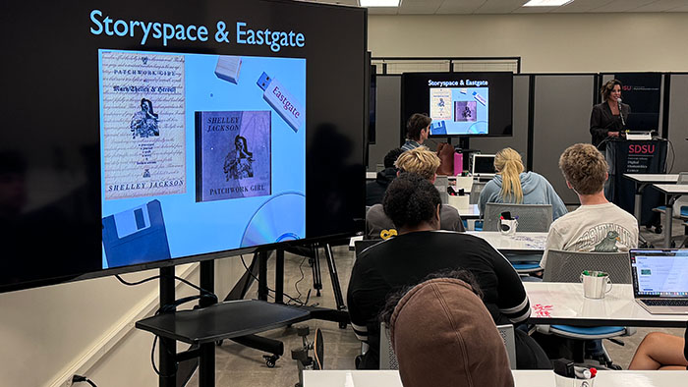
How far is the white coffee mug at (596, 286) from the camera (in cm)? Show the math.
Opposite edges: (582, 284), (612, 284)
Real size ≈ 11.4 cm
Size in the image = 612 − 582 = 30 px
Focal length ≈ 720 px
Distance from the camera = focal length × real size / size in the image = 720 × 11.4 / 30 = 273.6 cm
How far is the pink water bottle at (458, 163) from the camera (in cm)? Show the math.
Opposite edges: (458, 152), (458, 175)
Real size ≈ 23.0 cm
Size in the image = 175 − 152 = 23 px
Distance from the camera = focal length × real size / size in the image = 720 × 23.0 / 23 = 720.0 cm
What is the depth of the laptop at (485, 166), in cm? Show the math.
Opposite edges: (482, 153), (482, 179)
Real size ≈ 25.5 cm
Size in the image = 179 − 153 = 26 px
Distance from the camera = focal length × real size / size in the image = 720 × 25.5 / 26 = 706.2 cm
